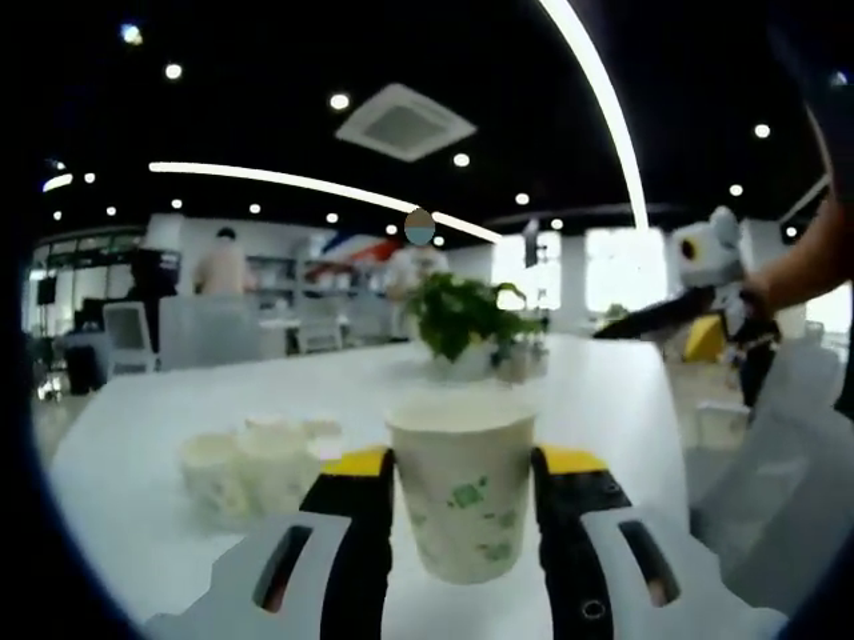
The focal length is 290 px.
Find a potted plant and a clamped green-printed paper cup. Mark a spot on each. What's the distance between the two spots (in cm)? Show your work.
Potted plant: at (463, 327), depth ≈ 73.2 cm
Clamped green-printed paper cup: at (461, 440), depth ≈ 8.9 cm
Gap across the image ≈ 4.3 cm
Depth gap = 73.2 - 8.9 = 64.3 cm
Straight-line distance = √(gap across the image² + depth gap²) = √(4.3² + 64.3²) = 64.4 cm
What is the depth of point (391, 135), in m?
2.07
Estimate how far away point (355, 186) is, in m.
3.96
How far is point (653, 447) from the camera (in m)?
0.33
